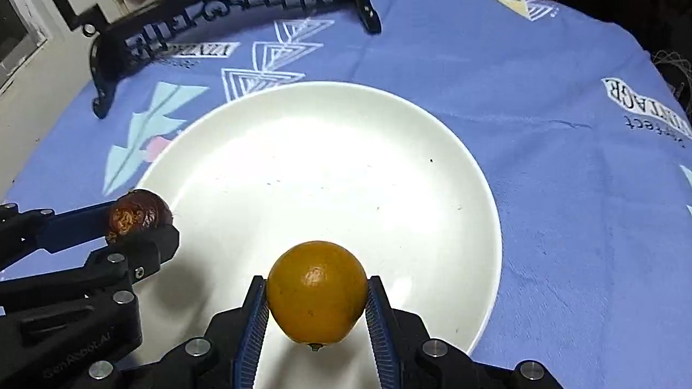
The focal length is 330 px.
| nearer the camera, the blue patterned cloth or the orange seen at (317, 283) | orange |
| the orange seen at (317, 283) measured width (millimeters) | 33 |
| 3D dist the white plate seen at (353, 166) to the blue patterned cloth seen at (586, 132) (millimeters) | 218 |
